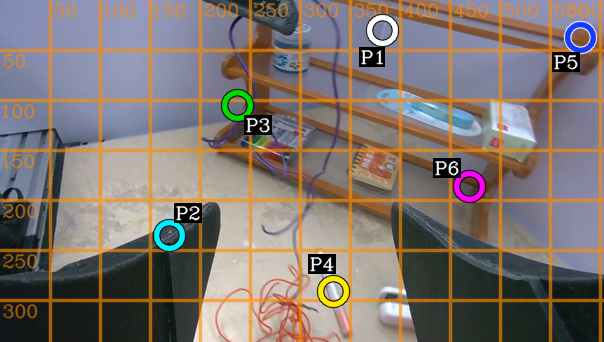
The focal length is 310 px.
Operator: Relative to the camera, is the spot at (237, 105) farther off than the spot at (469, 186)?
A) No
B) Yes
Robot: B
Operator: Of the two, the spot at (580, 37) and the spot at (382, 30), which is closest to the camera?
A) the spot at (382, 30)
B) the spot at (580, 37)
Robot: B
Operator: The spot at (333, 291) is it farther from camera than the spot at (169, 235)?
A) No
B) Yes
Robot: B
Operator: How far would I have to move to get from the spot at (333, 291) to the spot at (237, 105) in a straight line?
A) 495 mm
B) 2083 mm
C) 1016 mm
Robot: A
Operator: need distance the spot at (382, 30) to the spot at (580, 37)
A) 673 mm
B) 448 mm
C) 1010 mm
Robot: B
